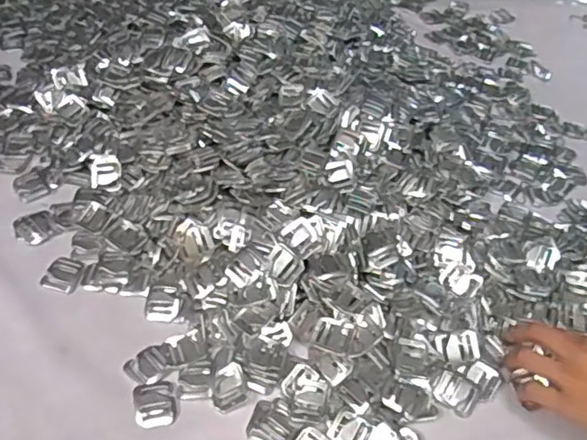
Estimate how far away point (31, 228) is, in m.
0.555
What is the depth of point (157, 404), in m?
0.454
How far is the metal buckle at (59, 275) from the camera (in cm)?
52.8
